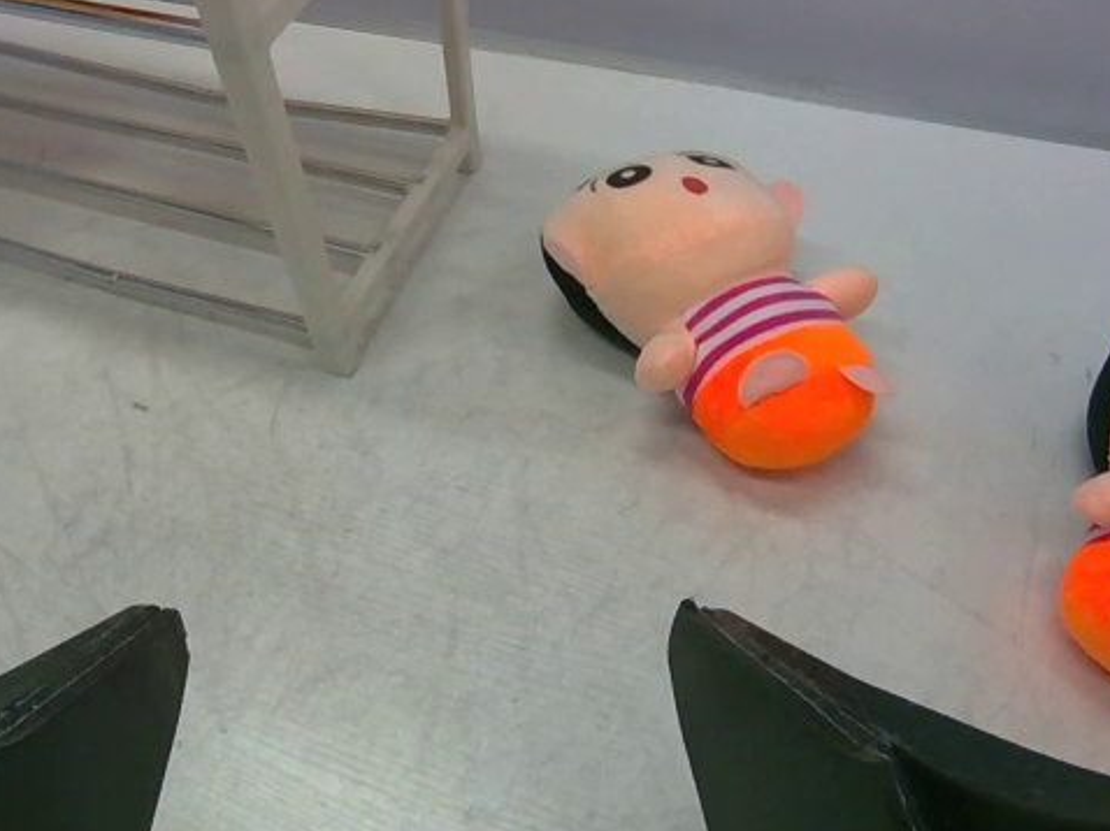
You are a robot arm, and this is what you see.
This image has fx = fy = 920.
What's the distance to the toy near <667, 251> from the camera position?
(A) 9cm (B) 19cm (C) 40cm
C
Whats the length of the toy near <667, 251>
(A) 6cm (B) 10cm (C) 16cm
C
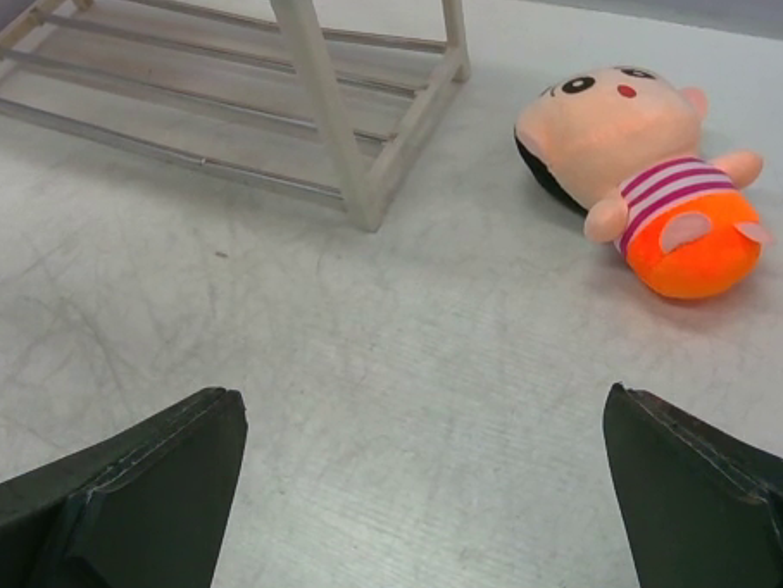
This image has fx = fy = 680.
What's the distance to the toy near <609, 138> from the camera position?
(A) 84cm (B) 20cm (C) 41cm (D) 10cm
C
